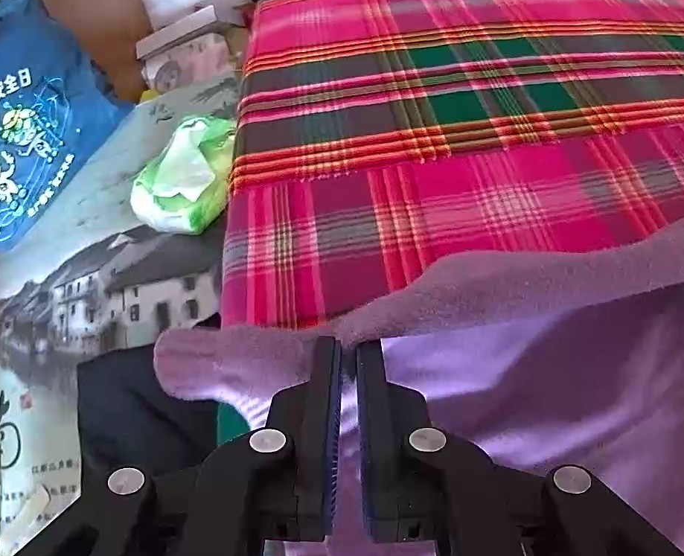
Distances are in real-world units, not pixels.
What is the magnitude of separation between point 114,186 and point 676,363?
0.578 metres

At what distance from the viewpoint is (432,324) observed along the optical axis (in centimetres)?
12.4

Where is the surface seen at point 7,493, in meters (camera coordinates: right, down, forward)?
(-0.319, 0.216, 0.319)

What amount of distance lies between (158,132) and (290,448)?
57.5 cm

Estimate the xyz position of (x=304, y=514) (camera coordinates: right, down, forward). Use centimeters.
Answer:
(-0.6, 4.0, 7.0)

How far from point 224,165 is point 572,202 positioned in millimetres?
324

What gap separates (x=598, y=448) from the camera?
0.171 m

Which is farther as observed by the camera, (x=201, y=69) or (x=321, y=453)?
(x=201, y=69)

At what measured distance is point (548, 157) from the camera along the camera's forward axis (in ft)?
0.908

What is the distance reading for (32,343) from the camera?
406 millimetres

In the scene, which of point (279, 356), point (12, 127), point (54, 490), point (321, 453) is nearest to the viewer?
point (321, 453)

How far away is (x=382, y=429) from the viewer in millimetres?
85

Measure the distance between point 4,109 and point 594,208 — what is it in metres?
0.590

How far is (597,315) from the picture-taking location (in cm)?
19.9

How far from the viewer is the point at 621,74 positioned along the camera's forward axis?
31.7 centimetres

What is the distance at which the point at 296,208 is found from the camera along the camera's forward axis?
0.282 meters

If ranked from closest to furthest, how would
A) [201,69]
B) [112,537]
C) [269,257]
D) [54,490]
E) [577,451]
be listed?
[112,537] < [577,451] < [269,257] < [54,490] < [201,69]

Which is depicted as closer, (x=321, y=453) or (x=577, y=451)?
(x=321, y=453)

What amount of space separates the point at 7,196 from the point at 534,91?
580mm

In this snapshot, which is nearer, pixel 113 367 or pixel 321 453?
pixel 321 453

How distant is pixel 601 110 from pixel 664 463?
25.8 centimetres

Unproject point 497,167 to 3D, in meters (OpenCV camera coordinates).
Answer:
(0.100, -0.069, 0.277)

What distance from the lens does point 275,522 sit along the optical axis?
7.1cm
